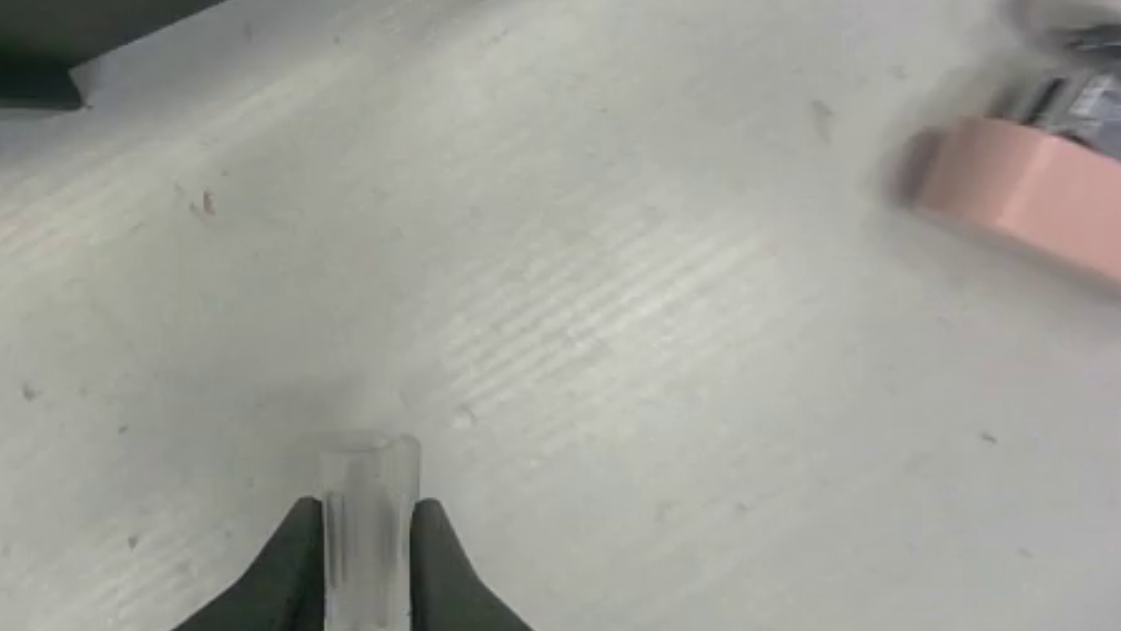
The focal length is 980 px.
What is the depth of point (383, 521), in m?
0.167
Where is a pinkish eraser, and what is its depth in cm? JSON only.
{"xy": [1016, 182], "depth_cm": 14.4}
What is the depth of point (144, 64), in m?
0.149
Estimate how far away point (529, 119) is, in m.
0.157
